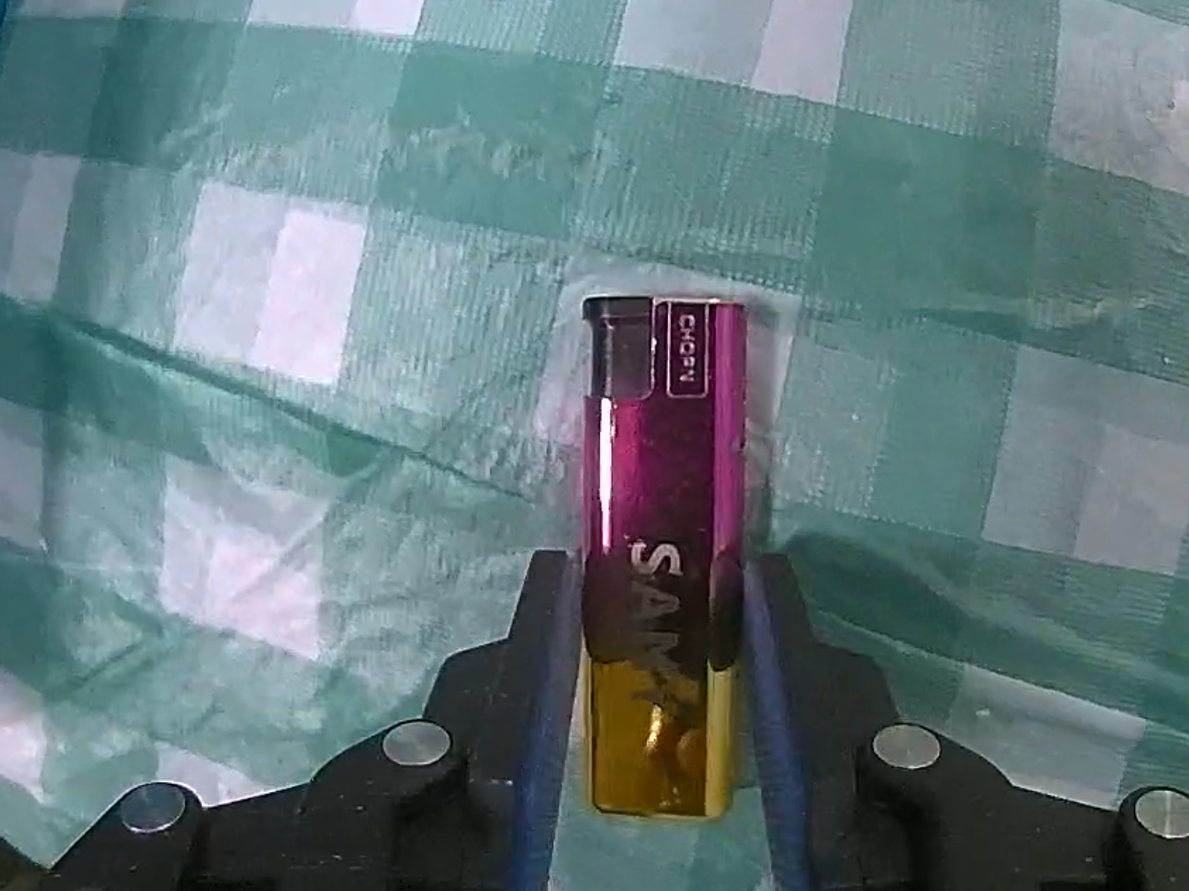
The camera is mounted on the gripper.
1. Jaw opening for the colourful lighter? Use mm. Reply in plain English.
The colourful lighter: about 21 mm.
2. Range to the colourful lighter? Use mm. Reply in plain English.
The camera is 119 mm from the colourful lighter.
